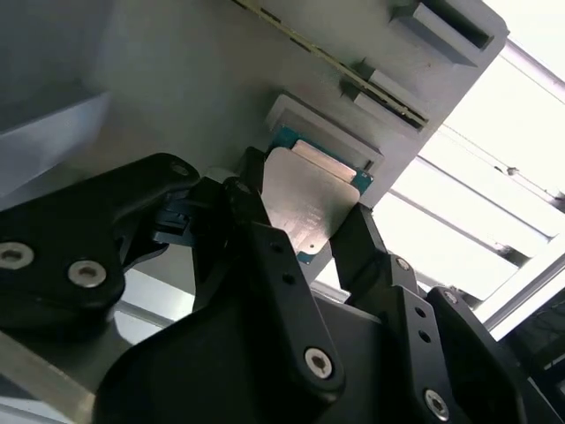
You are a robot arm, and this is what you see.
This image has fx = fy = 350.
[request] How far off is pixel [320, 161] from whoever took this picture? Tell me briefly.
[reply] About 13.9 cm from the camera.
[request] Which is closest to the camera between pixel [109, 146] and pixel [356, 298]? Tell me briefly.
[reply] Pixel [356, 298], by the look of it.
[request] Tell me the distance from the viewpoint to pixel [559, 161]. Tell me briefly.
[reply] 18.4 cm or so.
